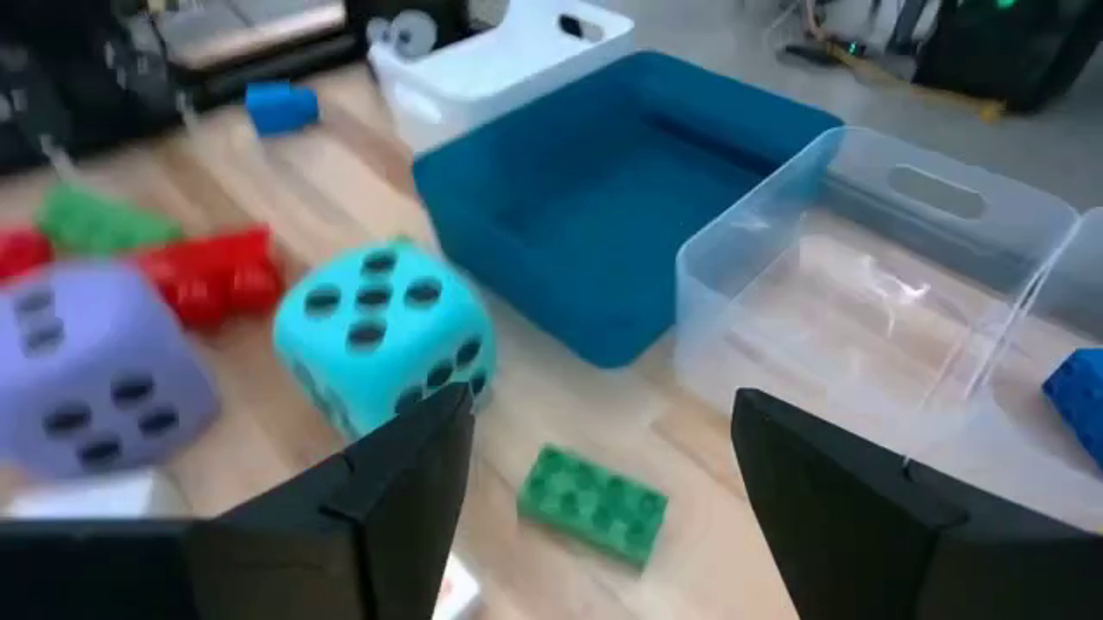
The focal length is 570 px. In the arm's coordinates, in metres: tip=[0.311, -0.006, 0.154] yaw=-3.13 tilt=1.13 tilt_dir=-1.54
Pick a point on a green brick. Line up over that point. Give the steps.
Green brick: pixel (576, 496)
Going straight down, the gripper lands: below the image
Error right in the image ~ -0.006 m
Error up in the image ~ 0.056 m
Image right, in the arm's axes = (cos(yaw), sin(yaw)) = (cos(-3.13), sin(-3.13)) = (-1.000, -0.012)
Image up, in the arm's axes = (-sin(yaw), cos(yaw)) = (0.012, -1.000)
Move = error right * image right + error up * image up = -0.006 * (-1.000, -0.012) + 0.056 * (0.012, -1.000) = (0.007, -0.056) m
Goal = tip + move = (0.311, -0.006) + (0.007, -0.056) = (0.318, -0.062) m
Distance to move = sqrt(0.007**2 + (-0.056)**2) = 0.056 m
Lined up to begin with (within 0.02 m)? 0.056 >= 0.02, so no
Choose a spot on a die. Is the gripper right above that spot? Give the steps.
Die: pixel (109, 396)
Going straight down, the gripper lands: below the image
Error right in the image ~ -0.217 m
Error up in the image ~ 0.086 m
Image right, in the arm's axes = (cos(yaw), sin(yaw)) = (cos(-3.13), sin(-3.13)) = (-1.000, -0.012)
Image up, in the arm's axes = (-sin(yaw), cos(yaw)) = (0.012, -1.000)
Move = error right * image right + error up * image up = -0.217 * (-1.000, -0.012) + 0.086 * (0.012, -1.000) = (0.218, -0.083) m
Goal = tip + move = (0.311, -0.006) + (0.218, -0.083) = (0.529, -0.089) m
Distance to move = sqrt(0.218**2 + (-0.083)**2) = 0.233 m
Lined up (within 0.02 m)? 0.233 >= 0.02, so no
